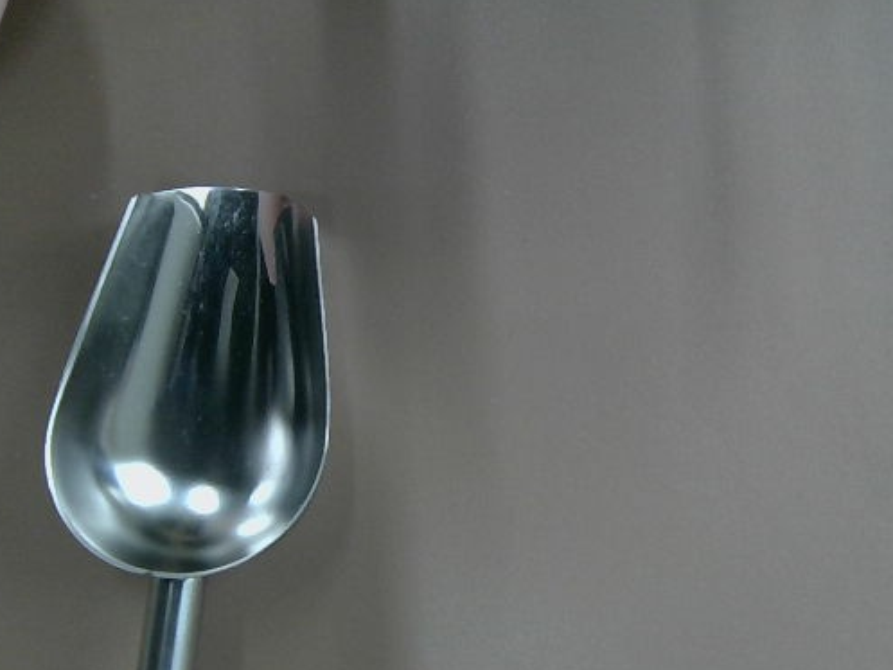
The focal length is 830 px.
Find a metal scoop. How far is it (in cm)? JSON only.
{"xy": [189, 392], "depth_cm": 29.5}
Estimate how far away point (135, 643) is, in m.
0.332
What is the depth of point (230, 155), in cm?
32.8
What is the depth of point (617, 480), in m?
0.335
